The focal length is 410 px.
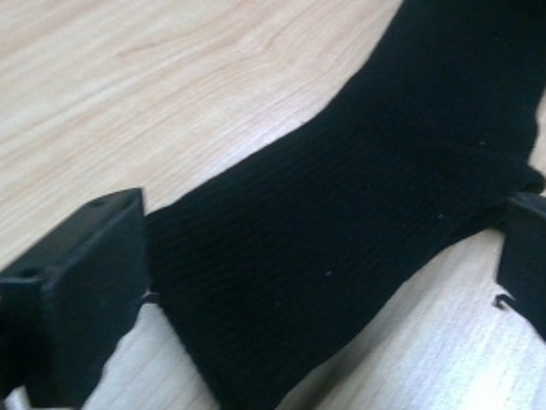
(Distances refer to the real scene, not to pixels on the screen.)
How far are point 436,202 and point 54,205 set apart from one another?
14.2cm

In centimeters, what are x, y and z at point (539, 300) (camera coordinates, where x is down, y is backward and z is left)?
(1.9, -8.1, -5.4)

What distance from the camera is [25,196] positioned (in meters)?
0.159

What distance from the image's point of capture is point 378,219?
0.472ft

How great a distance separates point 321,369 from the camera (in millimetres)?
130

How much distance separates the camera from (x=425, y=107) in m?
0.174

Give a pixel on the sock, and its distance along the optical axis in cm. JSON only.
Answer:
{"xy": [359, 205], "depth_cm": 14.7}

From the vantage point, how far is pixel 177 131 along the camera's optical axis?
0.578 feet

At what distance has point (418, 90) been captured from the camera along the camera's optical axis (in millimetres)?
179

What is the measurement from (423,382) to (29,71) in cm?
20.9

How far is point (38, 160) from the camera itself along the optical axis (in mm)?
167

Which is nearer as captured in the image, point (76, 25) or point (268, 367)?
point (268, 367)

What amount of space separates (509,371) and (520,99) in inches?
4.74

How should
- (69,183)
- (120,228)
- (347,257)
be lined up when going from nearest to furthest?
(120,228), (347,257), (69,183)

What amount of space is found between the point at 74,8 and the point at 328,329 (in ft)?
0.681

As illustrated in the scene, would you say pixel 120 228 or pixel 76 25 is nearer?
pixel 120 228

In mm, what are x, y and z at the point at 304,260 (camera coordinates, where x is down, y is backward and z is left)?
(18, -134, -10)

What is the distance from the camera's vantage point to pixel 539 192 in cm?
15.3
